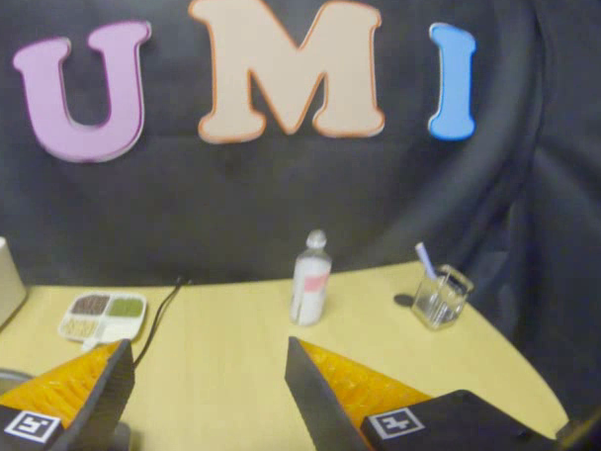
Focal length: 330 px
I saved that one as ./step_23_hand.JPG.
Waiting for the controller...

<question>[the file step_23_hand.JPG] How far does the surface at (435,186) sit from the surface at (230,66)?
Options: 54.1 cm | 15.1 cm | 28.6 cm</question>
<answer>54.1 cm</answer>
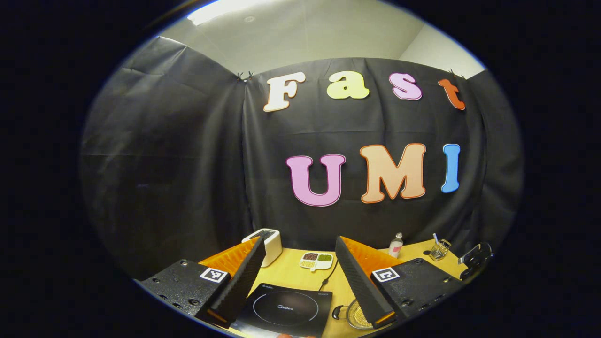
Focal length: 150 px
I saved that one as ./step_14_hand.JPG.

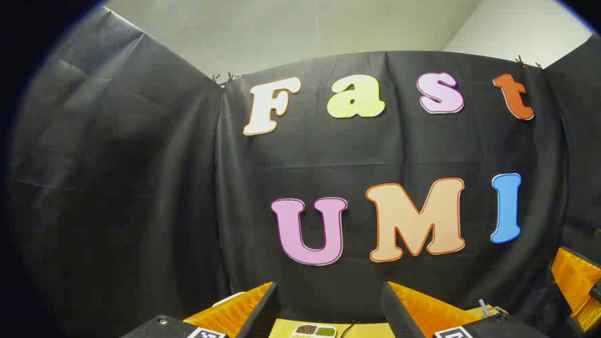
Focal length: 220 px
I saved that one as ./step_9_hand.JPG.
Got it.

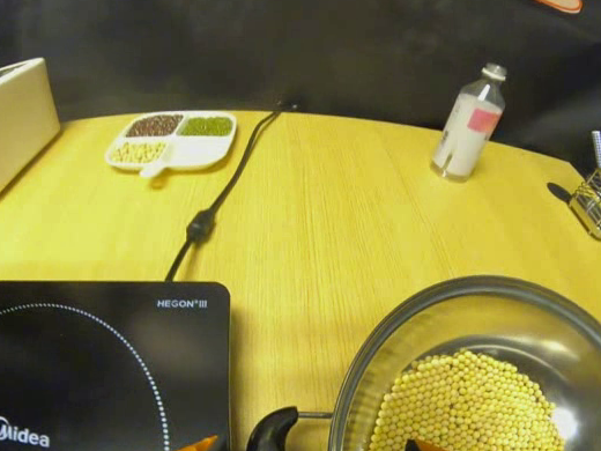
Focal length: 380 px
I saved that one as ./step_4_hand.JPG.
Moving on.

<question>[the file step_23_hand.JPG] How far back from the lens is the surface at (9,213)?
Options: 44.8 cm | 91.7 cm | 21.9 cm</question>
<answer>44.8 cm</answer>
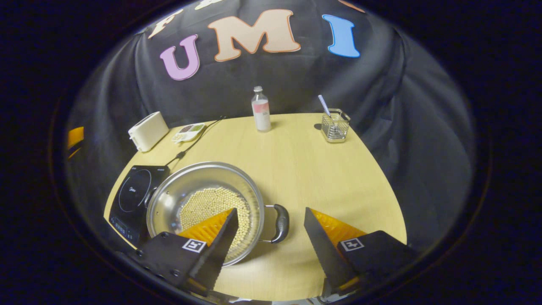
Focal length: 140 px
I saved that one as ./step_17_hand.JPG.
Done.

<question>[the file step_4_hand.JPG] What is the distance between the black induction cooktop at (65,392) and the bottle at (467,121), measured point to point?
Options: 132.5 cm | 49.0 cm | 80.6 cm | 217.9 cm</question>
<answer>49.0 cm</answer>
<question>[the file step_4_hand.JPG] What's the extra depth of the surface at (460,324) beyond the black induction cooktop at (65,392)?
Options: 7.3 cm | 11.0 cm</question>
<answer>7.3 cm</answer>
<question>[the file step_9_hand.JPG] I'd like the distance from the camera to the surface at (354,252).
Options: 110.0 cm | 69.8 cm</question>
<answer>69.8 cm</answer>
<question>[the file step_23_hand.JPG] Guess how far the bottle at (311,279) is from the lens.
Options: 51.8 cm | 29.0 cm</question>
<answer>51.8 cm</answer>
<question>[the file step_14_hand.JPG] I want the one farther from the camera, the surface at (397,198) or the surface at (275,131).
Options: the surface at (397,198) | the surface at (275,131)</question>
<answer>the surface at (275,131)</answer>
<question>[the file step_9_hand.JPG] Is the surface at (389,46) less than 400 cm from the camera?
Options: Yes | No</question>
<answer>Yes</answer>
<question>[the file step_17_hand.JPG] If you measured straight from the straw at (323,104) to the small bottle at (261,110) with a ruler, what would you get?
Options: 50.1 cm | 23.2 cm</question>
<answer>23.2 cm</answer>
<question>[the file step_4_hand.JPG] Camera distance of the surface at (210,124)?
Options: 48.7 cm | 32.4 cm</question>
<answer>48.7 cm</answer>
